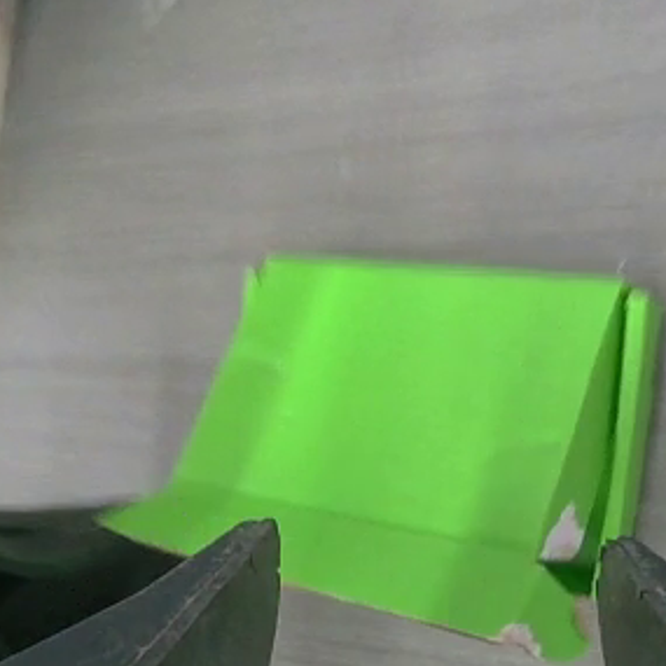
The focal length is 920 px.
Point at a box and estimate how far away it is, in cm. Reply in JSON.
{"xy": [414, 419], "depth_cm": 24.8}
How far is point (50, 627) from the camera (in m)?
0.224
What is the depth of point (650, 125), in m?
0.263
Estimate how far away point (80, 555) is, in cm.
22.9
